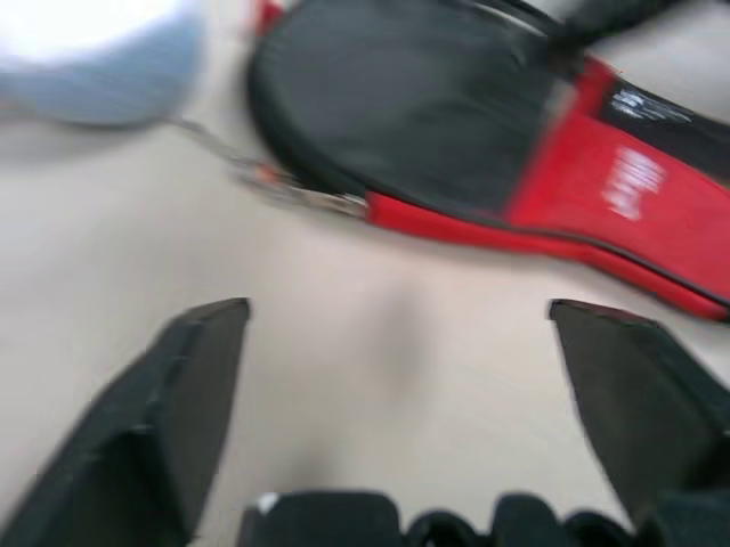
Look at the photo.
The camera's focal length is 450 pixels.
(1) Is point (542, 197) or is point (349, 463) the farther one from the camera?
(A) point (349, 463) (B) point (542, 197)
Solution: B
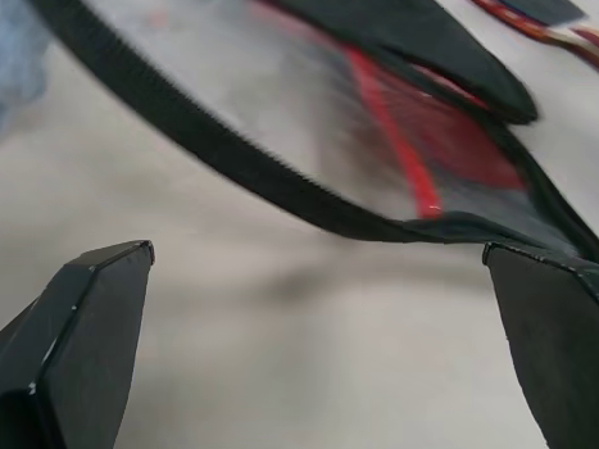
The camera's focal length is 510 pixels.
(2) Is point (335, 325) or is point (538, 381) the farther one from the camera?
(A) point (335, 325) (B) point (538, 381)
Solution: A
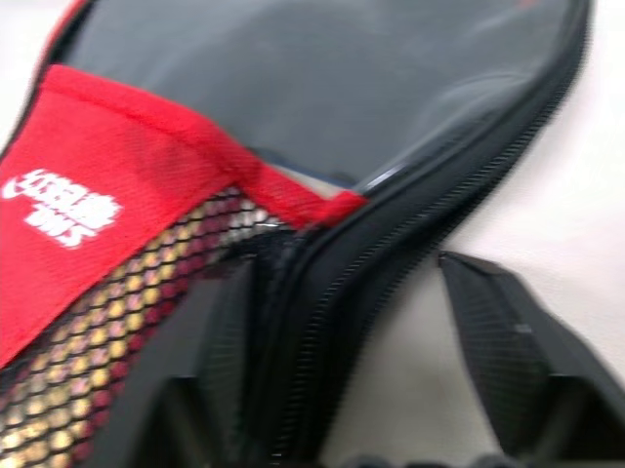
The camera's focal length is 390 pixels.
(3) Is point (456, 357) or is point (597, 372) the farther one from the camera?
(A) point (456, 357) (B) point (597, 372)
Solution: A
